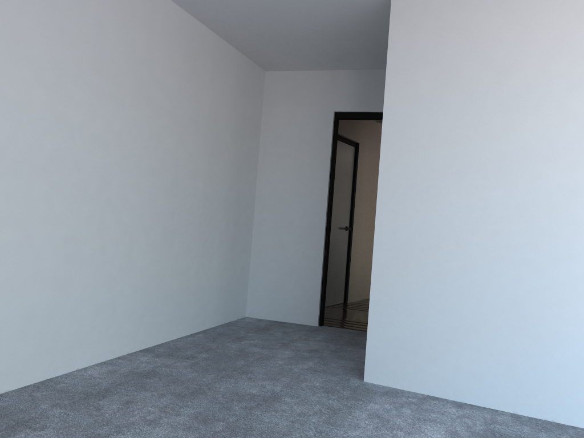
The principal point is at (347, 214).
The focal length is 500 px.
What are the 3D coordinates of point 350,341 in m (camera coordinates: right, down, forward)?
(0.03, 1.09, 4.29)

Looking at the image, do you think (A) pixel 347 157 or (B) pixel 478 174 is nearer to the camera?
(B) pixel 478 174

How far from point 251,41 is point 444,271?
104 inches

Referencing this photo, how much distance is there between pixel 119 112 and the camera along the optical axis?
125 inches

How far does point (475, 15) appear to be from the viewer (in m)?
3.02

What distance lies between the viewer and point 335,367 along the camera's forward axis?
3.45m

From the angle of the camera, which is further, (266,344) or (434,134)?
(266,344)

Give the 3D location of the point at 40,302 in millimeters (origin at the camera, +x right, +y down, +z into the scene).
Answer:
(-1655, 478, 2710)

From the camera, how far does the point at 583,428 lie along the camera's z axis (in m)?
2.64

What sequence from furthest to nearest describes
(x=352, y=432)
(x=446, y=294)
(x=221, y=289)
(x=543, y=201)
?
1. (x=221, y=289)
2. (x=446, y=294)
3. (x=543, y=201)
4. (x=352, y=432)

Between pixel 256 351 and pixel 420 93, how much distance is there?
7.16 feet

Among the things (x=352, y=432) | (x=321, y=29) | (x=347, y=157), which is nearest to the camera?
(x=352, y=432)

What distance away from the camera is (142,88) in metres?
3.38

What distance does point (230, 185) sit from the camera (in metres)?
4.58

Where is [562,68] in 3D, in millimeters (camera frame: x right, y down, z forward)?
(1200, -809, 2793)

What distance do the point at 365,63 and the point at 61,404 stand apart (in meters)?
3.57

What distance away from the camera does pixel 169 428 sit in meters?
2.25

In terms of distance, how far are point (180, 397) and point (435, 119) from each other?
215 centimetres

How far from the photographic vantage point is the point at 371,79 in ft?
15.8

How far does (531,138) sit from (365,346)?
2.19 metres

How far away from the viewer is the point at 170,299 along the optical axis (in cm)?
382

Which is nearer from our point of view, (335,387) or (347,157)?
(335,387)

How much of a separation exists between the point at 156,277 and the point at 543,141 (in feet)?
9.05
